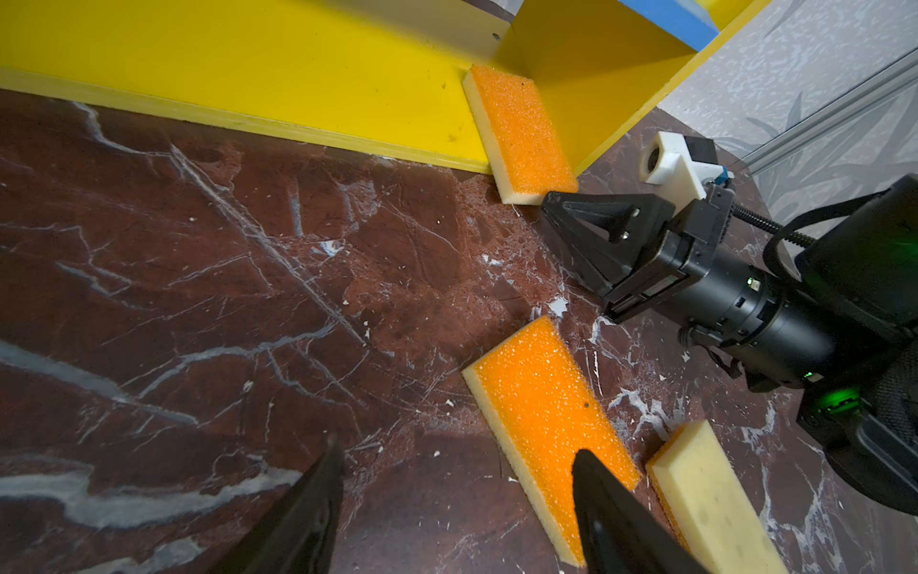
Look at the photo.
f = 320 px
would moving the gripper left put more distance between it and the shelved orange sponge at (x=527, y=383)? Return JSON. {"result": true}
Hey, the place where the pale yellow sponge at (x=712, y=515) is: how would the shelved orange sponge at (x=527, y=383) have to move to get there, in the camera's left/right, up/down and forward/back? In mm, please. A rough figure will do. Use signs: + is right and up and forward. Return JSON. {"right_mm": 133, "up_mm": -92, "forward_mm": 25}
